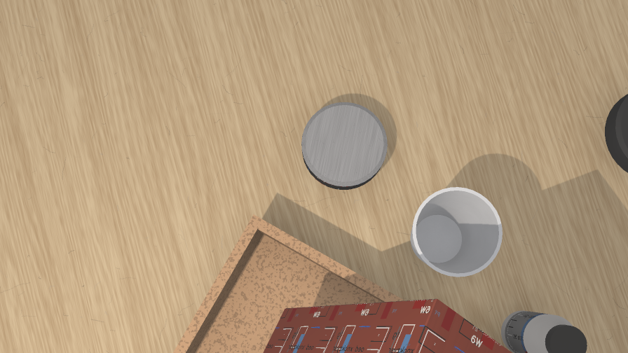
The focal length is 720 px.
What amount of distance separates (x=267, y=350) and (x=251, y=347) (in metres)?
0.14

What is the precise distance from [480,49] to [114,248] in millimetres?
431

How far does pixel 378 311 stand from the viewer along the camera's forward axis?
0.48 meters

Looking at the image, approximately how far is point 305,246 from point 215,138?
167mm

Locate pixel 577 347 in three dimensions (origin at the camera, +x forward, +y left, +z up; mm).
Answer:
(582, -213, -139)

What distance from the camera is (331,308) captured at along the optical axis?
533 mm

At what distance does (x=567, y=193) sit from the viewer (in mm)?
732

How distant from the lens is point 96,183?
73.8cm

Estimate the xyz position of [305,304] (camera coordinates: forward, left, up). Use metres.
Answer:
(0.715, 0.008, -0.127)

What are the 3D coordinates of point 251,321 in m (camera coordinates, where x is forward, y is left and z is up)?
(0.713, 0.062, -0.144)

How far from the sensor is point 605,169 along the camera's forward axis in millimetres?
736

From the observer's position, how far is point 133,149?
2.436ft

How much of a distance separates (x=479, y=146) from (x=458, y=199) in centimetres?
10.6

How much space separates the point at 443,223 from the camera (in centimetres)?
72.5

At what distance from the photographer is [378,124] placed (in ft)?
2.33

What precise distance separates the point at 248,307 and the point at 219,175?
0.14 meters

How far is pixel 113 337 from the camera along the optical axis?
715 millimetres

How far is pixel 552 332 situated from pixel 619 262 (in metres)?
0.18
